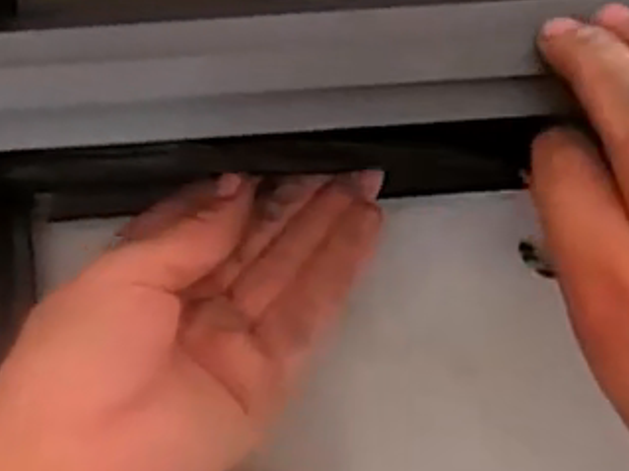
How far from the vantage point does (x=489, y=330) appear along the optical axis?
41.0 centimetres

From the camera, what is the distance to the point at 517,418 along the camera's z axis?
414mm

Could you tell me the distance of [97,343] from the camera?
325 mm

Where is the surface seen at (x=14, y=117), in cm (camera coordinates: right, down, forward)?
(-9.4, -3.8, 35.6)

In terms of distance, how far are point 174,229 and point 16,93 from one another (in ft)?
0.213

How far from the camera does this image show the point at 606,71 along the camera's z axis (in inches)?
11.55

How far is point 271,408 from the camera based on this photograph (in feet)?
1.196

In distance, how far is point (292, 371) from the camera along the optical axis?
37.0 centimetres

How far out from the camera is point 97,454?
0.316 metres

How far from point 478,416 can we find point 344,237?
9.0 cm

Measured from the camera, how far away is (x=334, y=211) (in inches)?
15.21

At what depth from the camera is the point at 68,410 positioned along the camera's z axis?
31.2 centimetres

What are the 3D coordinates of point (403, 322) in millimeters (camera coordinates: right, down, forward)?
(33, 31, 411)

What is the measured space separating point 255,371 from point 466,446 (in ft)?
0.315

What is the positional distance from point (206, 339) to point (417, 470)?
0.100 metres

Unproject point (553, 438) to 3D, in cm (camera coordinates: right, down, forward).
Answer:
(8.8, 7.4, 41.5)

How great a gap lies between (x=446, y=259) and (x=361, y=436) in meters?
0.071

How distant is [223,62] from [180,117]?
2.3cm
